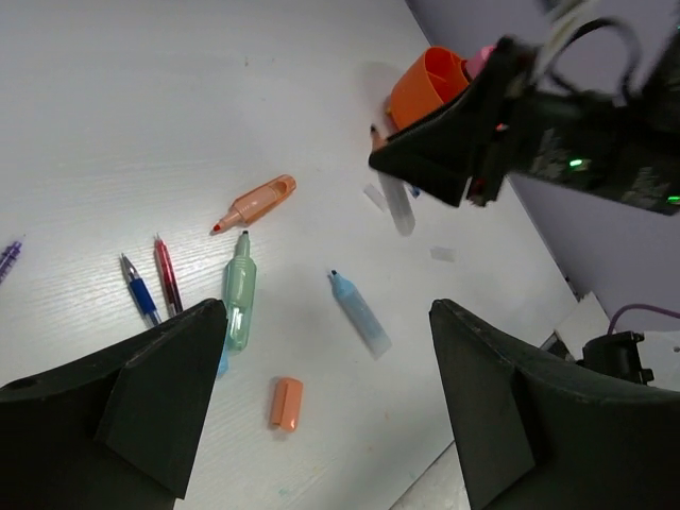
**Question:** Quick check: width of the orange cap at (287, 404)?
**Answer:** Looks like 2.4 cm.

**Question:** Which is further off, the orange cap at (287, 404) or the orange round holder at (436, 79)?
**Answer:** The more distant is the orange round holder.

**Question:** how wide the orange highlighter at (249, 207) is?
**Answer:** My estimate is 2.7 cm.

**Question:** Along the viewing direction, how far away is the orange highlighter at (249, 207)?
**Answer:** 40.6 cm.

